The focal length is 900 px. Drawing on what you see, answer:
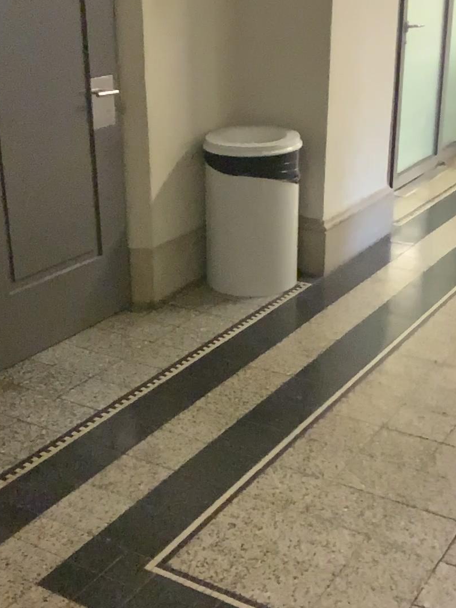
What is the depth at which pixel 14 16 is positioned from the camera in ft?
10.6

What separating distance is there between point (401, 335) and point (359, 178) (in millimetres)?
1345

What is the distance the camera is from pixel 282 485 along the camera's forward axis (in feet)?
9.03

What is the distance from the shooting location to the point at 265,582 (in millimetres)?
2313

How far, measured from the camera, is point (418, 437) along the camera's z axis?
118 inches

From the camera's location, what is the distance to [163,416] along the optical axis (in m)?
3.16

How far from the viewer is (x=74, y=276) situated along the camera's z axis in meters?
3.82

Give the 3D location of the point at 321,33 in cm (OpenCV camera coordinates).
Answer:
(43, -125, 420)

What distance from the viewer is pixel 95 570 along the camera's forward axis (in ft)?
7.72

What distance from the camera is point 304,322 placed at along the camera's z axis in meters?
3.97

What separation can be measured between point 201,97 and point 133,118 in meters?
0.51

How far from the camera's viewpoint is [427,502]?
8.72ft

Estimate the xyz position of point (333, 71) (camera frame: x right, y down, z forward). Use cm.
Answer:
(50, -109, 428)

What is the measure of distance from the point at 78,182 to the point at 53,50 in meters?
0.55

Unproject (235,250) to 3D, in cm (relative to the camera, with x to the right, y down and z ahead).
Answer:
(4, -25, 426)
